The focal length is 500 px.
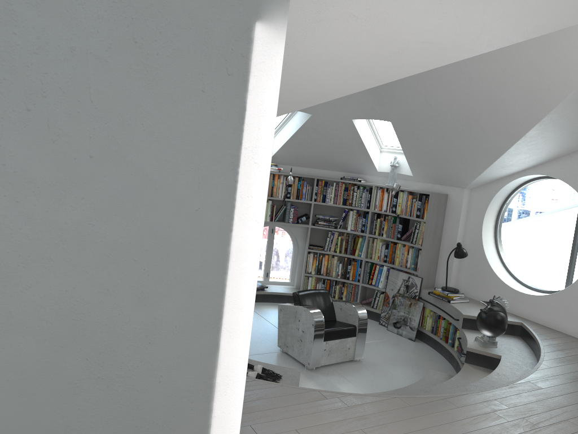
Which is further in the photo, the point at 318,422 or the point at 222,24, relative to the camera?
the point at 318,422

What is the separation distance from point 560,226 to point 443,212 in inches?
774

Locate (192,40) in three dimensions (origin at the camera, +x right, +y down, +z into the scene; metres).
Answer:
(-0.41, -0.67, 2.10)

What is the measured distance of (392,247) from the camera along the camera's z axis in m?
7.50

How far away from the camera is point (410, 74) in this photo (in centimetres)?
361

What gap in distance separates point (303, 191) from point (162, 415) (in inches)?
225

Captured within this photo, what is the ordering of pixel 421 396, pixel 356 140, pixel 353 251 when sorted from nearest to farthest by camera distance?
pixel 421 396, pixel 356 140, pixel 353 251

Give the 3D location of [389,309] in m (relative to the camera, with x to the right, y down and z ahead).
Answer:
(1.48, 1.58, 7.35)

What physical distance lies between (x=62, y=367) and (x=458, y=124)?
482cm

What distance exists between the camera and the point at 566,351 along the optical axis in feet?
16.7

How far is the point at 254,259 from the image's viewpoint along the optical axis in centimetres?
239

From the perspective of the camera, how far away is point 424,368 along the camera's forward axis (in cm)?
601

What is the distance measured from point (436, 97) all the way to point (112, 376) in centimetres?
446

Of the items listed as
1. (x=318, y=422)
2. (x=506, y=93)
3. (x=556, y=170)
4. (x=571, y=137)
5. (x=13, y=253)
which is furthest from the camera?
(x=556, y=170)

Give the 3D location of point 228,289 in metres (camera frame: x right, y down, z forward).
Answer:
(-0.28, 0.41, 2.35)

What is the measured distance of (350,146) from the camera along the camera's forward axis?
291 inches

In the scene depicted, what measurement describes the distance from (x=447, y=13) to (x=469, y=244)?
462cm

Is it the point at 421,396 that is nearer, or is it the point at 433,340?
the point at 421,396

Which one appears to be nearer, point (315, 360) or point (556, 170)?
point (315, 360)

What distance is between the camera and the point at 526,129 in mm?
4955

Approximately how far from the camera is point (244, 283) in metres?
2.38

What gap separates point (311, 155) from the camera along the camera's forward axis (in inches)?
306

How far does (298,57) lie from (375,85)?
0.75 m
